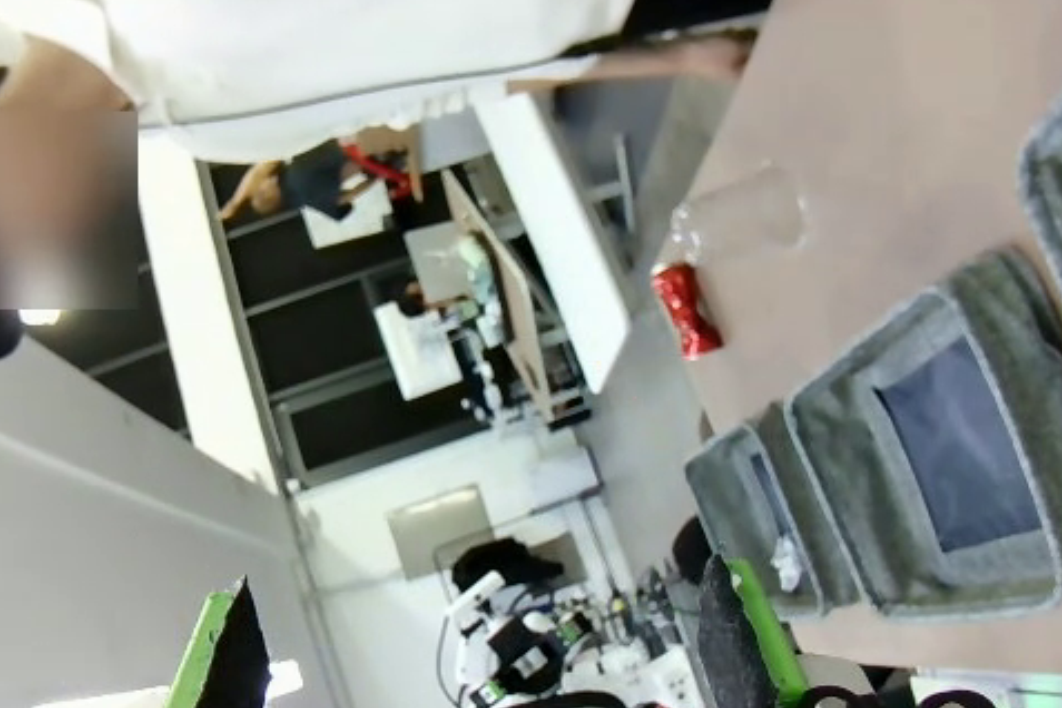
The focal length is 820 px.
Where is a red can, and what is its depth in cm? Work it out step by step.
Location: (673, 281)
Edges: (666, 263), (706, 352)
Size in pixels = √((706 - 666)² + (352 - 263)²) = 98 px
Real size ≈ 12.3 cm
Depth = focal length × real size / size in pixels = 820 × 12.3 / 98 = 102.9 cm
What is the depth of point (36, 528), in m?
2.484
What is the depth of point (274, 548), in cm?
504.9
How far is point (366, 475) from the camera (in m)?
5.597
